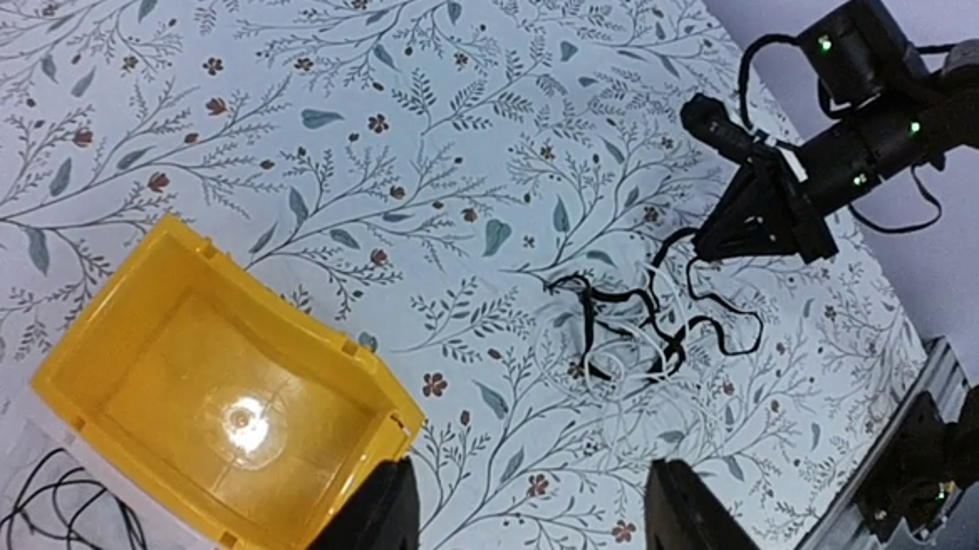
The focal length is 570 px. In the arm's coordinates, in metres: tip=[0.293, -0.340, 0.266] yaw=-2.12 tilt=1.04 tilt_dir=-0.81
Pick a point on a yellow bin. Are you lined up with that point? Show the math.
Yellow bin: at (237, 409)
Going straight down, the gripper lands at: (352, 490)
Gap right in the picture ≈ -0.075 m
Gap up in the picture ≈ 0.038 m
Picture right, in the arm's axes = (cos(yaw), sin(yaw)) = (cos(-2.12), sin(-2.12)) = (-0.522, -0.853)
Picture up, in the arm's axes = (-sin(yaw), cos(yaw)) = (0.853, -0.522)
Move = gap right · picture right + gap up · picture up = -0.075 · (-0.522, -0.853) + 0.038 · (0.853, -0.522) = (0.072, 0.044) m
Target = tip + move = (0.293, -0.340) + (0.072, 0.044) = (0.365, -0.296) m
Length of the move = √(0.072² + 0.044²) = 0.084 m
Lined up (within 0.02 m)? 0.084 ≥ 0.02, so no
